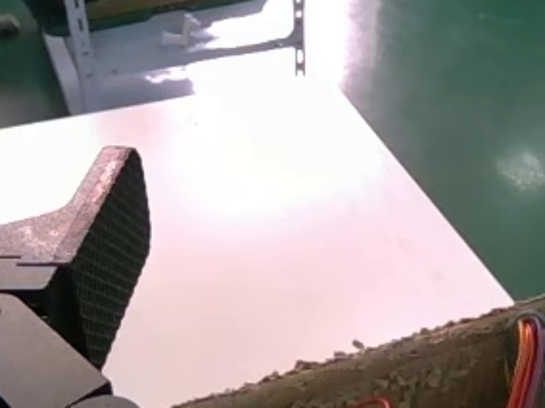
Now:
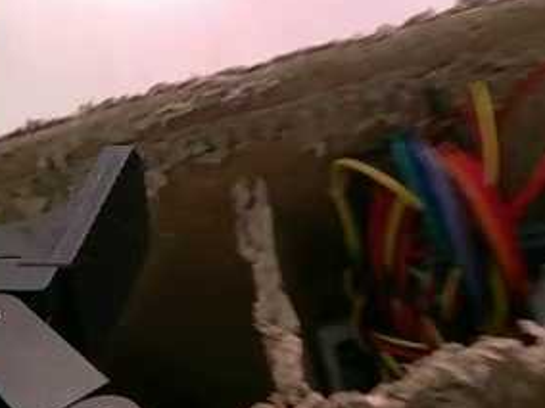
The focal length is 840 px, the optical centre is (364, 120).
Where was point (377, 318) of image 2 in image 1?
out of view
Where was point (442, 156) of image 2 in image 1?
out of view
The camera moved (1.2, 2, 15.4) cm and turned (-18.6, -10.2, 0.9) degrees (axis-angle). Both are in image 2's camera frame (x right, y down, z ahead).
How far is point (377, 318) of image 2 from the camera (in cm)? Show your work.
Match in image 1: out of view, so can't triangulate
Estimated depth ~ 28.8 cm
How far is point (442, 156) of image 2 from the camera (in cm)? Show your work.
Match in image 1: out of view, so can't triangulate
Estimated depth ~ 25.9 cm
